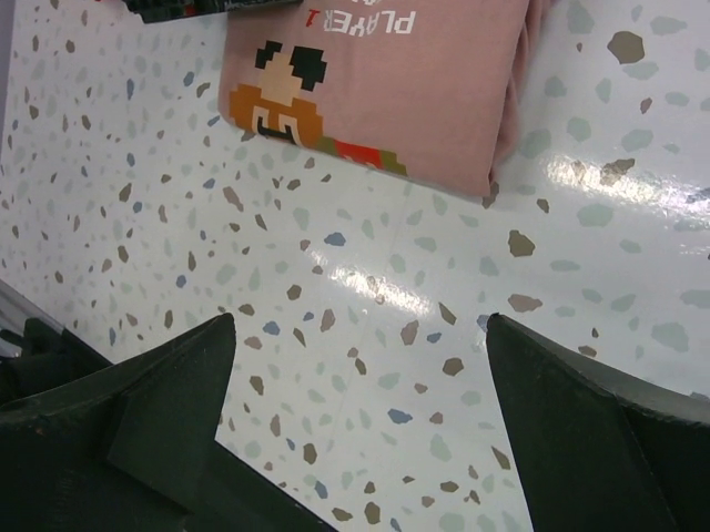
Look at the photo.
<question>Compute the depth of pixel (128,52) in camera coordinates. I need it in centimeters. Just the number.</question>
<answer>45.2</answer>
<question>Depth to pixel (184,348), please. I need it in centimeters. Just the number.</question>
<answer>10.9</answer>
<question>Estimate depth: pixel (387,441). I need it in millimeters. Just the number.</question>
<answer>340</answer>
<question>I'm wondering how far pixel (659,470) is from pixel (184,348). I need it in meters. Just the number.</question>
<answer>0.100</answer>
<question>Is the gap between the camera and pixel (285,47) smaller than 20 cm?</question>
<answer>No</answer>
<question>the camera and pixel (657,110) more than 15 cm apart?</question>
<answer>Yes</answer>
